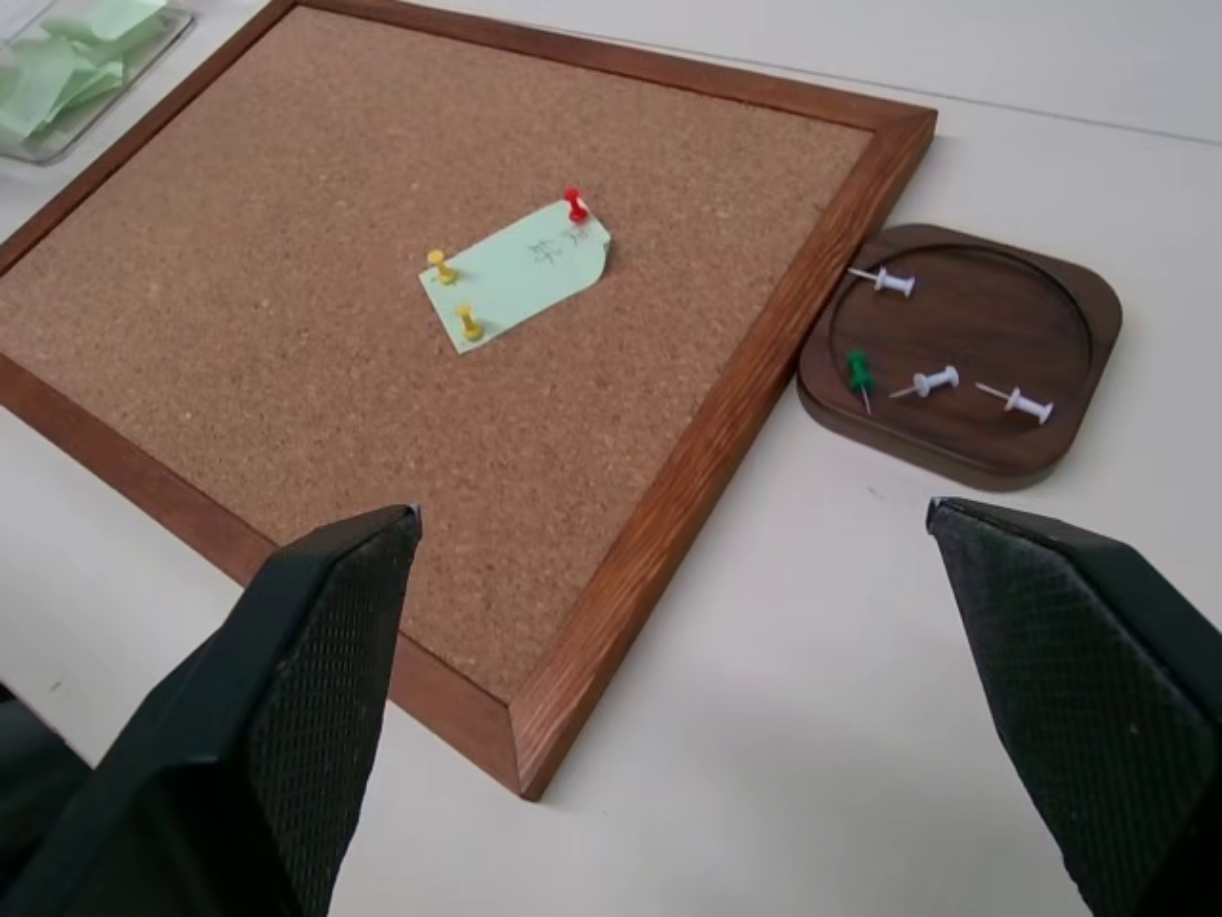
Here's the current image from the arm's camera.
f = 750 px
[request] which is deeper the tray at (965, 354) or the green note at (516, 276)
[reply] My answer is the green note.
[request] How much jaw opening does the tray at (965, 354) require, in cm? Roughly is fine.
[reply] Close to 9cm.
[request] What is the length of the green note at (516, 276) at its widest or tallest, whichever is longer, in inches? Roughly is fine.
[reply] close to 3in
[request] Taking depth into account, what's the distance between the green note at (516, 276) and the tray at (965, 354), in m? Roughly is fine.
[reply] Roughly 0.17m in a straight line.
